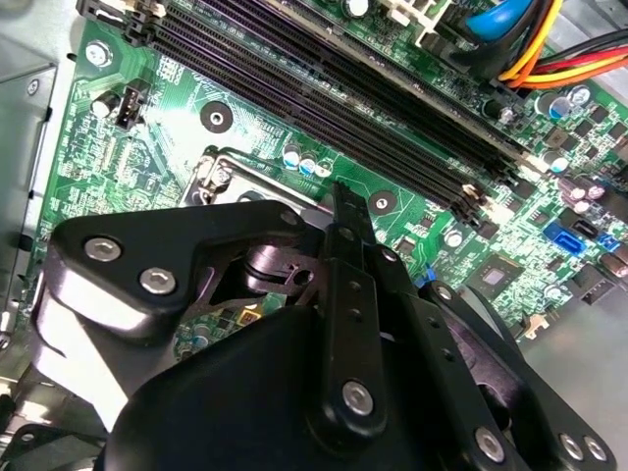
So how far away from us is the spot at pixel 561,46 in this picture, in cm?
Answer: 14.2 cm
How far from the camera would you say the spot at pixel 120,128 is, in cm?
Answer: 13.4 cm
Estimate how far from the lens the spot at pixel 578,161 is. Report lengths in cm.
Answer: 15.7 cm
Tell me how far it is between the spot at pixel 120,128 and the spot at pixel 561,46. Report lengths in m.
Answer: 0.163 m
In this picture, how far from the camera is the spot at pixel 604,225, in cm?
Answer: 17.2 cm
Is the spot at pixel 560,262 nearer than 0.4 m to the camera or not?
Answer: yep
